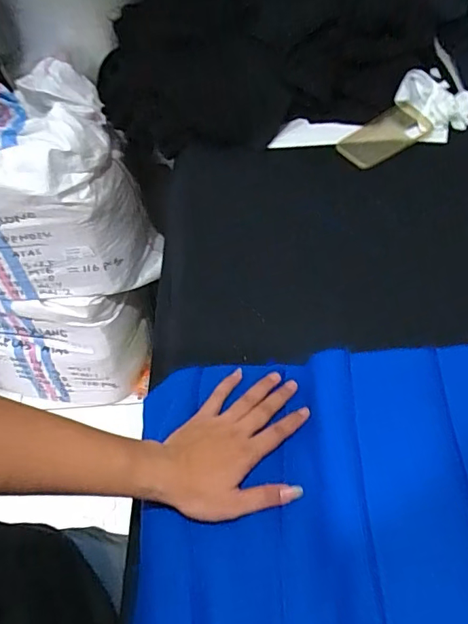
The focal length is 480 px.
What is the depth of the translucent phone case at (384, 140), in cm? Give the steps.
Edges: (349, 161), (421, 114)
Actual size ≈ 15.0 cm
Size in the image = √((421 − 349)² + (161 − 114)²) = 86 px
Depth = focal length × actual size ÷ size in the image = 480 × 15.0 ÷ 86 = 83.7 cm
